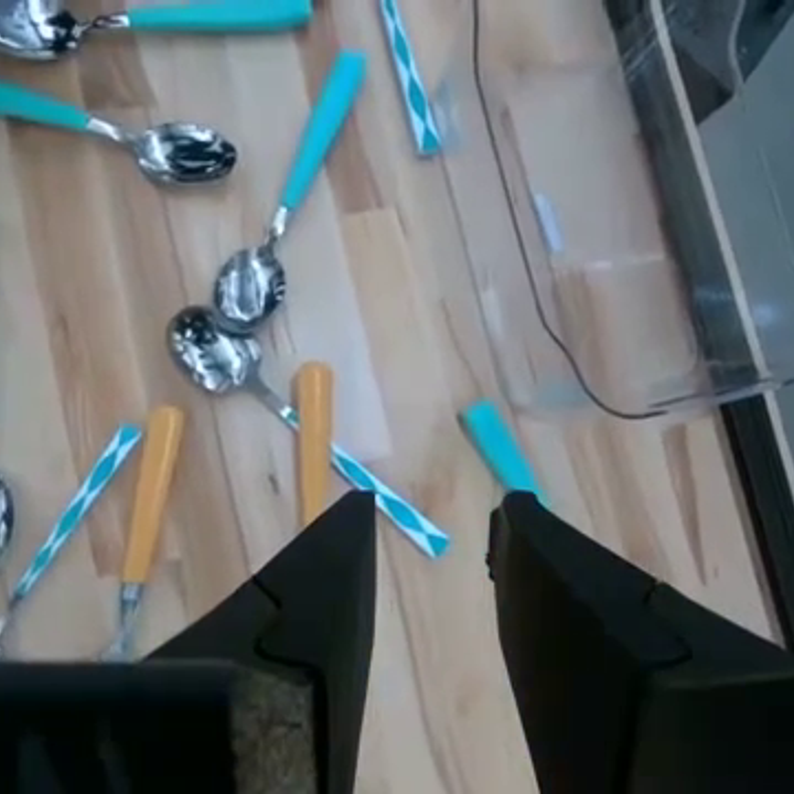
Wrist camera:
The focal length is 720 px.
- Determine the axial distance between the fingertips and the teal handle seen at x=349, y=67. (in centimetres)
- Approximately 38.7 cm.
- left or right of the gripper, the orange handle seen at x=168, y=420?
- Pretty sure it's left.
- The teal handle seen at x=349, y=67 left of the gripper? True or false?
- true
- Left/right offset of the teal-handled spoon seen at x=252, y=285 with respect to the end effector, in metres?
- Looks like 0.075 m to the left.
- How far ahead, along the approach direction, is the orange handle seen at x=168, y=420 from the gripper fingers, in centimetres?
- Close to 26.7 cm.
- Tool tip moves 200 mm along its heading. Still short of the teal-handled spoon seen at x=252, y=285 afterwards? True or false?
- true
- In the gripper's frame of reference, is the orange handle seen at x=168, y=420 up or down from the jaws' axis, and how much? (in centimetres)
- Go 9.1 cm down.
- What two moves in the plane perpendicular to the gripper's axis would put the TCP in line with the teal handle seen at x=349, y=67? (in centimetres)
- The gripper should go 2.2 cm to the left and 9.5 cm up.
